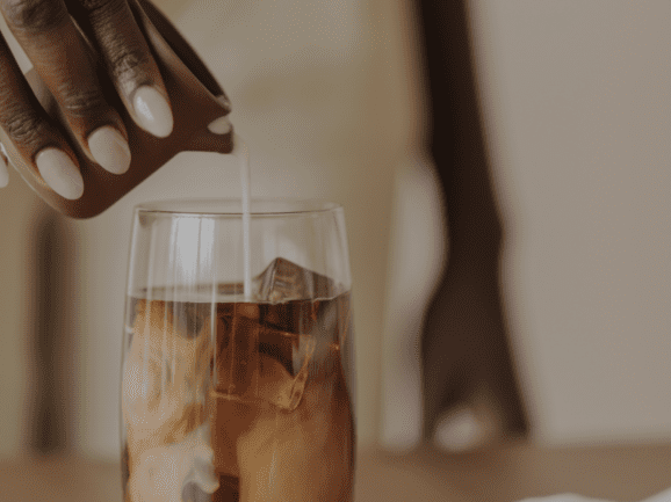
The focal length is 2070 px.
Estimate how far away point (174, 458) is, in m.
0.657
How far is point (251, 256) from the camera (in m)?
0.665
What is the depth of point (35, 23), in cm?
65.7
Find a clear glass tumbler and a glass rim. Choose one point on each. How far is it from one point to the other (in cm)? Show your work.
Clear glass tumbler: at (239, 390), depth ≈ 65.1 cm
Glass rim: at (236, 206), depth ≈ 70.4 cm
Difference in the image plane ≈ 5.5 cm
Depth difference = 70.4 - 65.1 = 5.3 cm
Total distance = sqrt(difference in the image plane^2 + depth difference^2) = sqrt(5.5^2 + 5.3^2) = 7.6 cm
